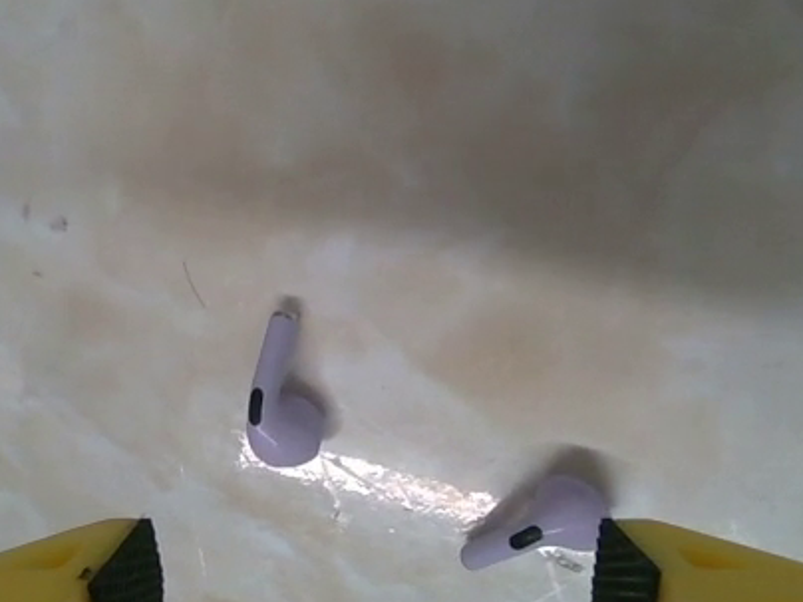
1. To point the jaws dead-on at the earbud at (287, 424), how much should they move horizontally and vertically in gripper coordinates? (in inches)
Move the gripper 0.7 inches left and 1.2 inches down.
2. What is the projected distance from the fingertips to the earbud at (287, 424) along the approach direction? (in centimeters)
Close to 6.6 centimeters.
